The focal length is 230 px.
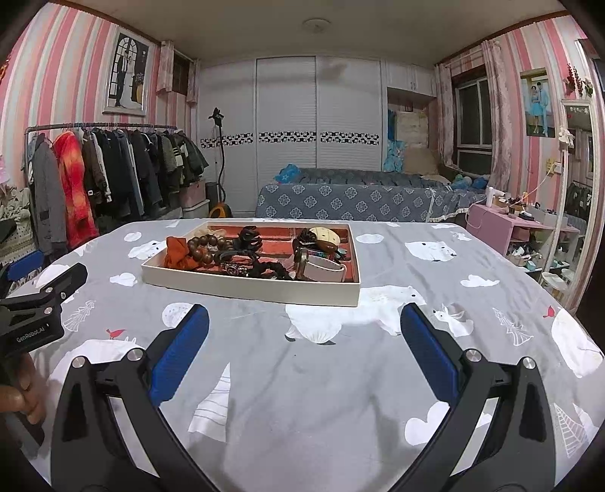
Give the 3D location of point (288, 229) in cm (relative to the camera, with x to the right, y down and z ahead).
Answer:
(-2.9, -2.4, 50.2)

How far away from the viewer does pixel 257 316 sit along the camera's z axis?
0.862 ft

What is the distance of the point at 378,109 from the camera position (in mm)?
3021

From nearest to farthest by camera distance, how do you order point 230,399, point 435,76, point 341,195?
point 230,399, point 341,195, point 435,76

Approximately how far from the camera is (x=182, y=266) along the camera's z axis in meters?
0.336

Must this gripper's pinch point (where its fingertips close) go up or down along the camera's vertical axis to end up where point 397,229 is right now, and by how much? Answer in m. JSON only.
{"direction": "up", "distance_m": 0.066}

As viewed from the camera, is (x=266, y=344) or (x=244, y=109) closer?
(x=266, y=344)

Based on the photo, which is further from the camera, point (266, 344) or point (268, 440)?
point (266, 344)

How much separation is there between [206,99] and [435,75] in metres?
3.684

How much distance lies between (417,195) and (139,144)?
7.378ft

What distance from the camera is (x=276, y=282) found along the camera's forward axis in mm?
274

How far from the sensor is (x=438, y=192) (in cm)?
152.0

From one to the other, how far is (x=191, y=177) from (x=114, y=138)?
46.97 inches

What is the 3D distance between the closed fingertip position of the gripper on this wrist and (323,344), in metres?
0.112

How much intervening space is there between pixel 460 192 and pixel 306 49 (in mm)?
3028

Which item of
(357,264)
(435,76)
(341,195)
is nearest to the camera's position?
(357,264)

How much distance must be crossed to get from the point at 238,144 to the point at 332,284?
3.576 metres

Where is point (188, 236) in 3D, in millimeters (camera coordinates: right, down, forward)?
(-236, -9, 443)

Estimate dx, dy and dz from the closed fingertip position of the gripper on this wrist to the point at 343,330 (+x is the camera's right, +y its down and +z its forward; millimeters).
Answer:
(44, 60, 107)

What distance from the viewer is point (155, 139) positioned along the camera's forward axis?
1.748 m

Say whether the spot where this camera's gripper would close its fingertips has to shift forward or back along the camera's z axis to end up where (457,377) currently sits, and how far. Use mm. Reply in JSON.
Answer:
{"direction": "back", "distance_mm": 75}

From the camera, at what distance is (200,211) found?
2.974 m

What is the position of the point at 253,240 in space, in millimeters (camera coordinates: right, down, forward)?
(-89, -1, 421)

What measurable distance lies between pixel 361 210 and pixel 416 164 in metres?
2.362

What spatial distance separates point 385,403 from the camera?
143 mm

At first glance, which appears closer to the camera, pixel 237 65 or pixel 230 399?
pixel 230 399

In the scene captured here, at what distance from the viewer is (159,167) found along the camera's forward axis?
176.0 cm
